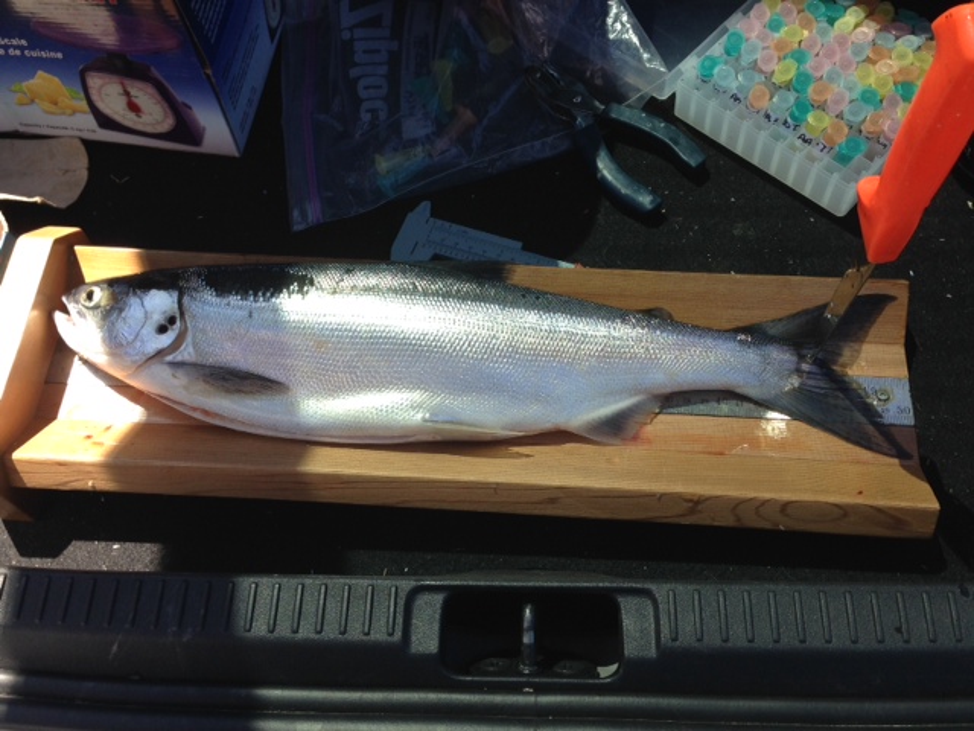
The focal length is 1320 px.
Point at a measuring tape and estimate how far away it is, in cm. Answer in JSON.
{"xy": [738, 407], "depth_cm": 78.3}
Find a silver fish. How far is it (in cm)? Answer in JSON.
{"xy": [432, 355], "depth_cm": 76.3}
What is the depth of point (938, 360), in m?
0.855
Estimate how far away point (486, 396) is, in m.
0.762
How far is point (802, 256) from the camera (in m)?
0.895
